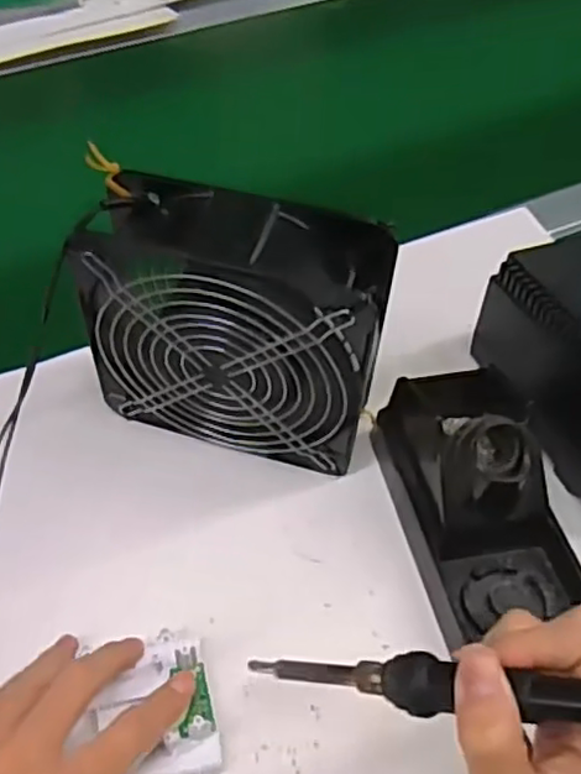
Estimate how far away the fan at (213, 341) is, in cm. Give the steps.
Edges: (68, 259), (380, 339)
Actual span ≈ 17.5 cm
Apparent span = √((380 - 68)² + (339 - 259)²) = 322 px
Focal length ≈ 770 px
Depth = focal length · actual span / apparent span = 770 · 17.5 / 322 = 41.8 cm
